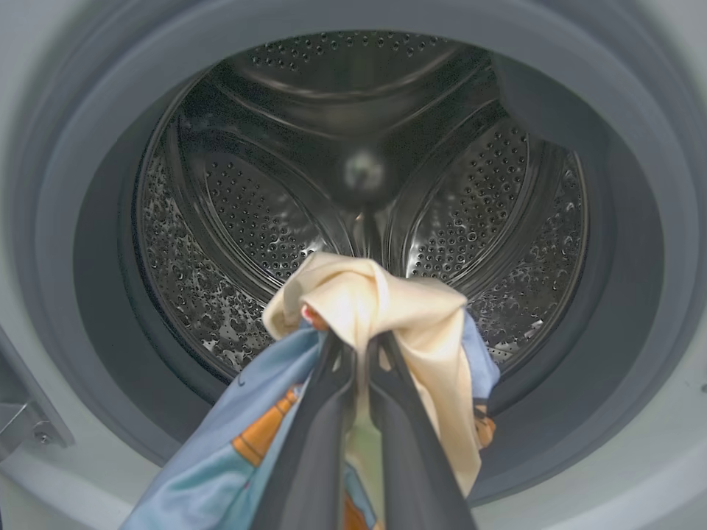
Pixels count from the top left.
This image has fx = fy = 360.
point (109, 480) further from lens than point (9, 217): Yes
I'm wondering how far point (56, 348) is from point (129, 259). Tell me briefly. Approximately 6.8 cm.
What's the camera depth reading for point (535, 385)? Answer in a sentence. I'd say 23.5 cm.
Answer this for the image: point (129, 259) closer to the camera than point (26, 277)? No
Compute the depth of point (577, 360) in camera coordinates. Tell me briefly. 21.5 cm or so.
